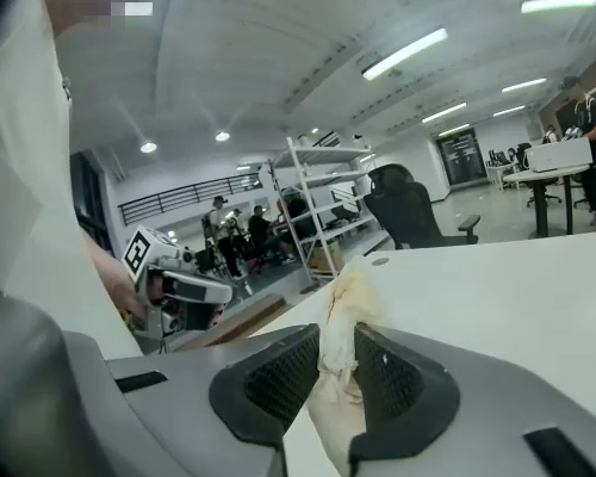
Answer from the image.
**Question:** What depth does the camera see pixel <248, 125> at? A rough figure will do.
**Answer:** Roughly 295cm

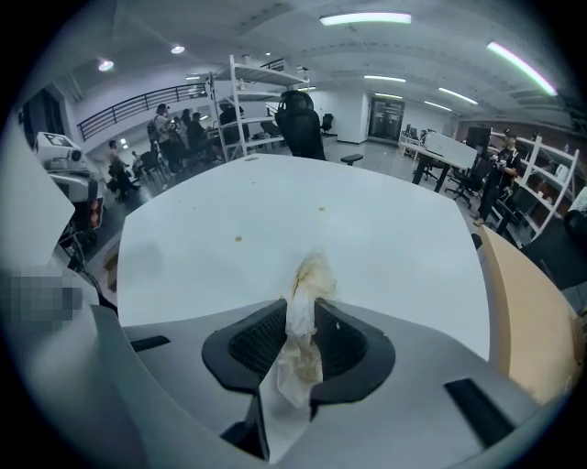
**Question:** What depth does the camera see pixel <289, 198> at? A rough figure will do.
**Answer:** Roughly 25cm

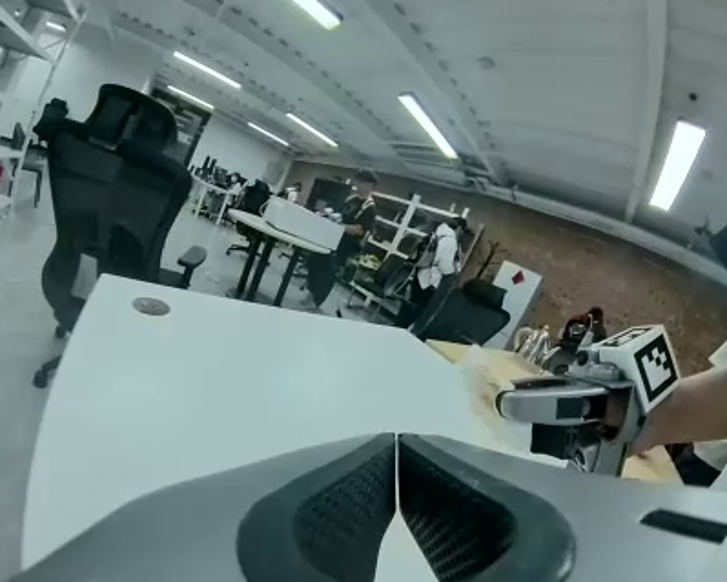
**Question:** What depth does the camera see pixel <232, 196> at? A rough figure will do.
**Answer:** Roughly 498cm

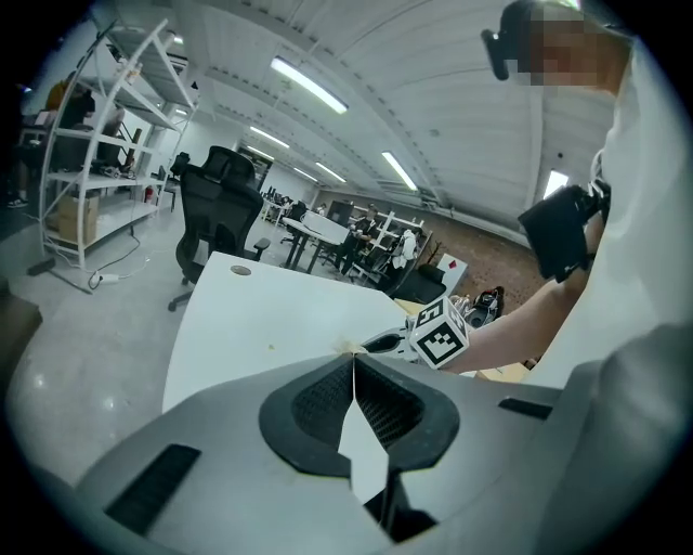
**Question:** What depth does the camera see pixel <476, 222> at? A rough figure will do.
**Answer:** Roughly 294cm

